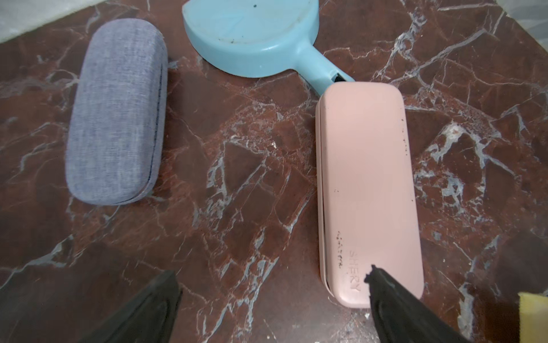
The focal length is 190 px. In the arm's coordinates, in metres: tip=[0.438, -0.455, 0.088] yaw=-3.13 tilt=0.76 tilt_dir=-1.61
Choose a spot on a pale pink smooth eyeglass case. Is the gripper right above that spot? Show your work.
Pale pink smooth eyeglass case: at (366, 188)
Where the gripper would land: (269, 259)
Error right in the image ~ 0.073 m
Error up in the image ~ 0.050 m
Image right, in the arm's axes = (cos(yaw), sin(yaw)) = (cos(-3.13), sin(-3.13)) = (-1.000, -0.012)
Image up, in the arm's axes = (-sin(yaw), cos(yaw)) = (0.012, -1.000)
Move = error right * image right + error up * image up = 0.073 * (-1.000, -0.012) + 0.050 * (0.012, -1.000) = (-0.072, -0.051) m
New position = tip + move = (0.438, -0.455) + (-0.072, -0.051) = (0.366, -0.506) m
Length of the move = sqrt((-0.072)**2 + (-0.051)**2) = 0.088 m
Lined up (within 0.02 m)? 0.088 >= 0.02, so no
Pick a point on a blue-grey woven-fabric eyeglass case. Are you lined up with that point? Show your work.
Blue-grey woven-fabric eyeglass case: at (118, 110)
Where the gripper would land: (269, 259)
Error right in the image ~ -0.119 m
Error up in the image ~ 0.107 m
Image right, in the arm's axes = (cos(yaw), sin(yaw)) = (cos(-3.13), sin(-3.13)) = (-1.000, -0.012)
Image up, in the arm's axes = (-sin(yaw), cos(yaw)) = (0.012, -1.000)
Move = error right * image right + error up * image up = -0.119 * (-1.000, -0.012) + 0.107 * (0.012, -1.000) = (0.120, -0.106) m
New position = tip + move = (0.438, -0.455) + (0.120, -0.106) = (0.558, -0.561) m
Length of the move = sqrt(0.120**2 + (-0.106)**2) = 0.160 m
Lined up (within 0.02 m)? 0.160 >= 0.02, so no
